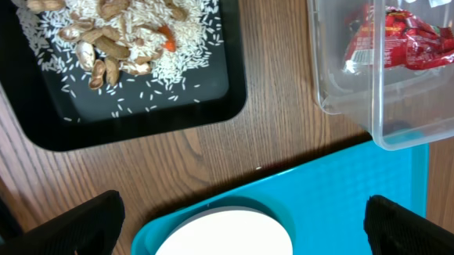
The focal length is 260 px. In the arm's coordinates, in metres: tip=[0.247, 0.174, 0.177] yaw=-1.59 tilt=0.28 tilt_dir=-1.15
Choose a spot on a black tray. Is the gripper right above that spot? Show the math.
Black tray: pixel (41, 105)
Going straight down, the gripper lands at: (199, 90)
Offset right in the picture ≈ -0.141 m
Offset up in the picture ≈ -0.004 m
Picture right, in the arm's axes = (cos(yaw), sin(yaw)) = (cos(-1.59), sin(-1.59)) = (-0.019, -1.000)
Picture up, in the arm's axes = (-sin(yaw), cos(yaw)) = (1.000, -0.019)
Move = offset right × picture right + offset up × picture up = -0.141 × (-0.019, -1.000) + (-0.004) × (1.000, -0.019) = (-0.001, 0.141) m
New position = tip + move = (0.247, 0.174) + (-0.001, 0.141) = (0.246, 0.315) m
Length of the move = √((-0.001)² + 0.141²) = 0.141 m
Lined up (within 0.02 m)? 0.141 ≥ 0.02, so no
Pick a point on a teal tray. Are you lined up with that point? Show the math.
Teal tray: pixel (312, 196)
Going straight down, the gripper lands at: (199, 90)
Offset right in the picture ≈ 0.145 m
Offset up in the picture ≈ -0.156 m
Picture right, in the arm's axes = (cos(yaw), sin(yaw)) = (cos(-1.59), sin(-1.59)) = (-0.019, -1.000)
Picture up, in the arm's axes = (-sin(yaw), cos(yaw)) = (1.000, -0.019)
Move = offset right × picture right + offset up × picture up = 0.145 × (-0.019, -1.000) + (-0.156) × (1.000, -0.019) = (-0.159, -0.142) m
New position = tip + move = (0.247, 0.174) + (-0.159, -0.142) = (0.088, 0.032) m
Length of the move = √((-0.159)² + (-0.142)²) = 0.213 m
Lined up (within 0.02 m)? 0.213 ≥ 0.02, so no
